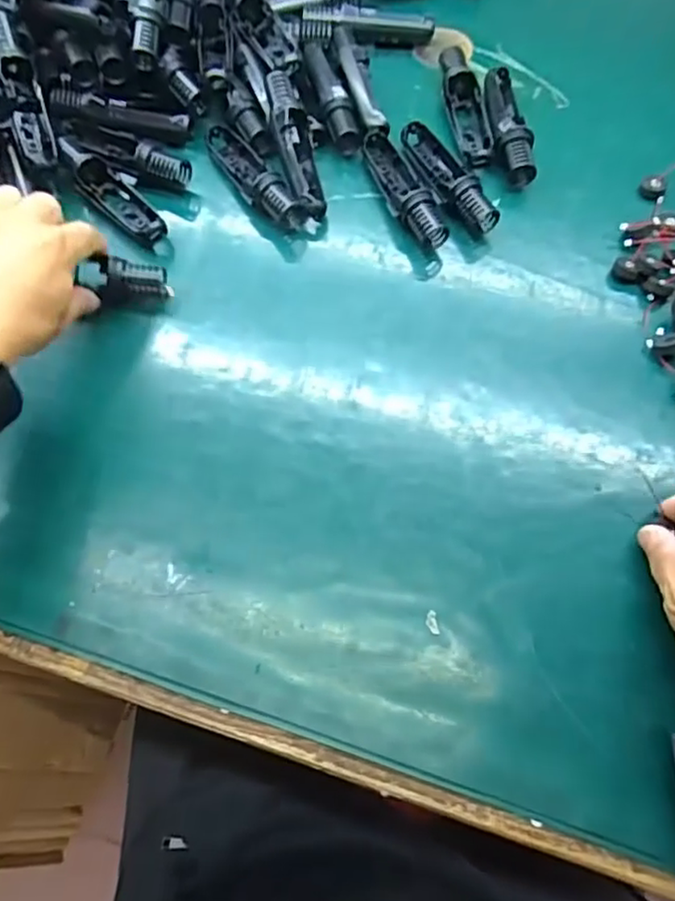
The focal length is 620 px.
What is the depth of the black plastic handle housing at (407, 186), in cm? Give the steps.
Edges: (363, 140), (442, 245)
Physical size ≈ 10.8 cm
Size in the image = sqrt((442 - 363)^2 + (245 - 140)^2) = 131 px
Distance from the camera = focal length * physical size / size in the image = 620 * 10.8 / 131 = 51.1 cm
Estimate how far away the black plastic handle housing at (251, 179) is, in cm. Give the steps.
Edges: (208, 133), (303, 230)
Physical size ≈ 11.4 cm
Size in the image = sqrt((303 - 208)^2 + (230 - 133)^2) = 136 px
Distance from the camera = focal length * physical size / size in the image = 620 * 11.4 / 136 = 52.0 cm
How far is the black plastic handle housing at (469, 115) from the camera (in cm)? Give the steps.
Edges: (450, 47), (480, 168)
Physical size ≈ 10.8 cm
Size in the image = sqrt((480 - 450)^2 + (168 - 47)^2) = 125 px
Distance from the camera = focal length * physical size / size in the image = 620 * 10.8 / 125 = 53.6 cm
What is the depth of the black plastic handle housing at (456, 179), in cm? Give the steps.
Edges: (401, 132), (495, 227)
Physical size ≈ 11.0 cm
Size in the image = sqrt((495 - 401)^2 + (227 - 132)^2) = 134 px
Distance from the camera = focal length * physical size / size in the image = 620 * 11.0 / 134 = 50.9 cm
